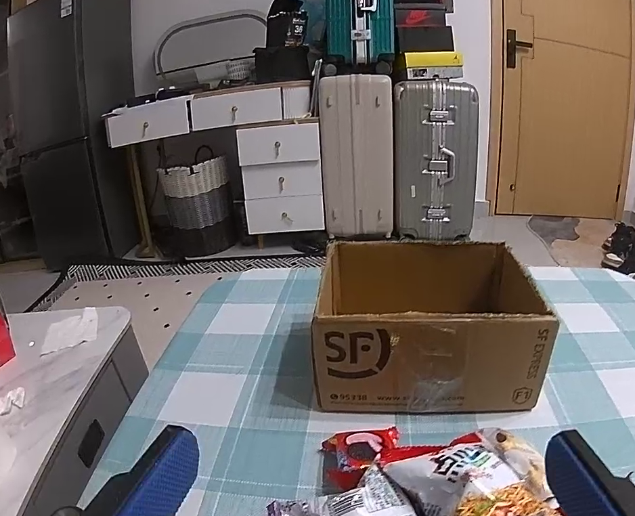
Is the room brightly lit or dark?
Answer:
Fairly brightly lit
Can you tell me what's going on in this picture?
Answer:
A gripper faces an open cardboard box and some snack packets on a checkered tablecloth, with suitcases, a white desk, a fridge and a door in the background.
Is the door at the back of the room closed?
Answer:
Yes, the door is closed.
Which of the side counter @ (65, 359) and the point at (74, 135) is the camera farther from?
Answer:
the point at (74, 135)
